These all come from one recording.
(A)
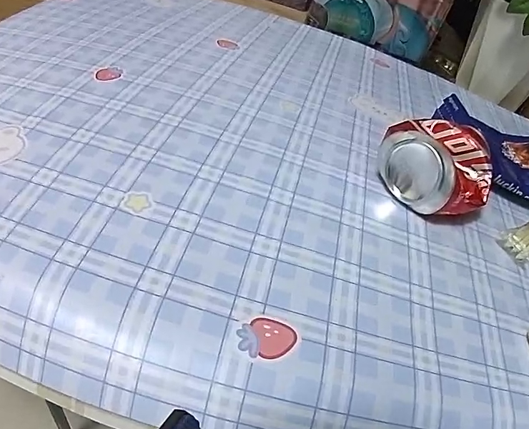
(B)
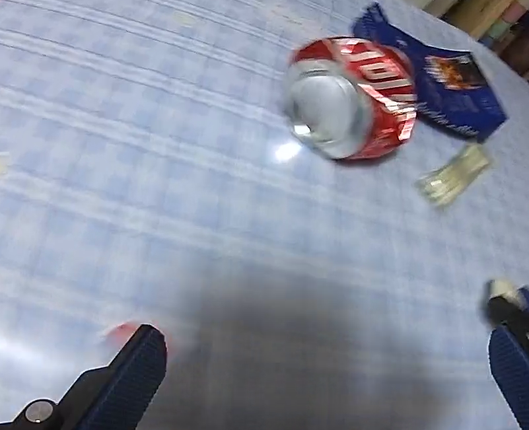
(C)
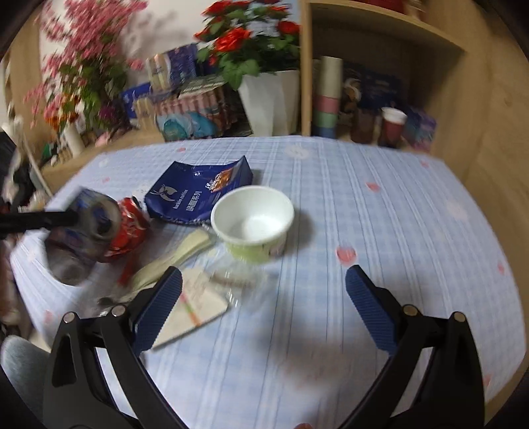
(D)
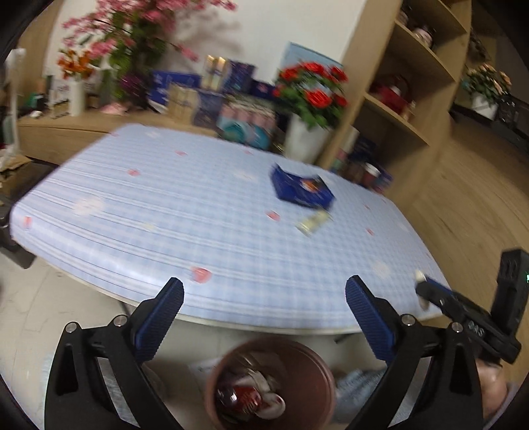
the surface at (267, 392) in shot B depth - 0.174 metres.
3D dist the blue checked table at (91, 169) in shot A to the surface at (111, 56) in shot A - 0.186 metres.
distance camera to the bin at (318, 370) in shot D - 0.345 metres.
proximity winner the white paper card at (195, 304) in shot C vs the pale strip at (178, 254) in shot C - The white paper card.
